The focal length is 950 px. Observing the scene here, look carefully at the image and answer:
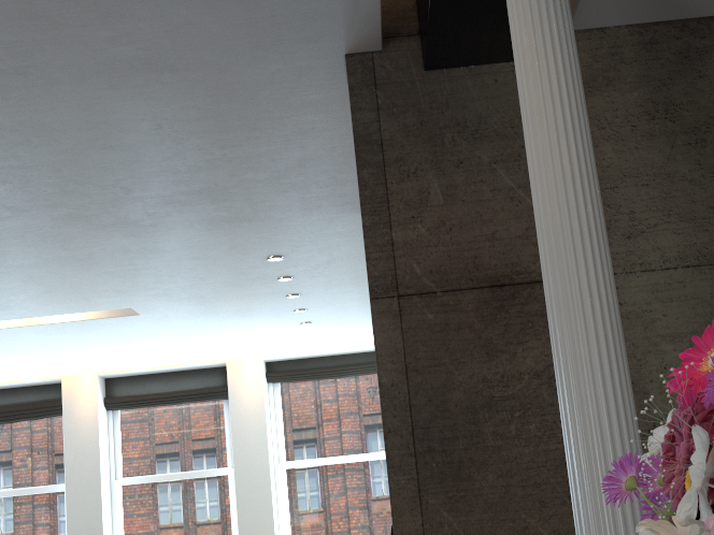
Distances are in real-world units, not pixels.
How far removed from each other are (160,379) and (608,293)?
9.16m

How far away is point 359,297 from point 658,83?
4557 mm

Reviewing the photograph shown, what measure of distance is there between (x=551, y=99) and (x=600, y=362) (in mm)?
639

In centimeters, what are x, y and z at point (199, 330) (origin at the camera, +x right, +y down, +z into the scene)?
(-143, 57, 865)

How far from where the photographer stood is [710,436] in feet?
2.03

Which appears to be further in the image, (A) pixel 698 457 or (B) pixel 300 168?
(B) pixel 300 168

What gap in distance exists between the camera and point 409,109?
11.9 feet

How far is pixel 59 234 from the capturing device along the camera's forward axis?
18.1 feet

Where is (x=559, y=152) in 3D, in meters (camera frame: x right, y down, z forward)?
(0.48, -0.27, 2.25)

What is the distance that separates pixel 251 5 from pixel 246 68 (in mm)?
463

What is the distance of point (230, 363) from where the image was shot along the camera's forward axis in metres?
10.5

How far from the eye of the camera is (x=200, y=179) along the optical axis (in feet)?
16.0

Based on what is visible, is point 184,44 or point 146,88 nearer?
point 184,44

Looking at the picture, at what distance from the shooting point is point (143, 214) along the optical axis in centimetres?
532

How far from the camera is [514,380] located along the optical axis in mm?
3366

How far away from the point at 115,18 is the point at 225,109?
2.79ft

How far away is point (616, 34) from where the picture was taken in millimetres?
3671

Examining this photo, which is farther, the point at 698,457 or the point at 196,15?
the point at 196,15

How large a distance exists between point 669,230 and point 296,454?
7.72 meters

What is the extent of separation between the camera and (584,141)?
2.27m

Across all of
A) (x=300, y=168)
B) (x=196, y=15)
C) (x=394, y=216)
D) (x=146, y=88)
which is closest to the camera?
(x=196, y=15)

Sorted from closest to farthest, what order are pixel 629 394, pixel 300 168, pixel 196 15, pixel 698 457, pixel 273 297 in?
pixel 698 457, pixel 629 394, pixel 196 15, pixel 300 168, pixel 273 297

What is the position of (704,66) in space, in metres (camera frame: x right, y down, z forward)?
(1.31, -0.76, 3.63)
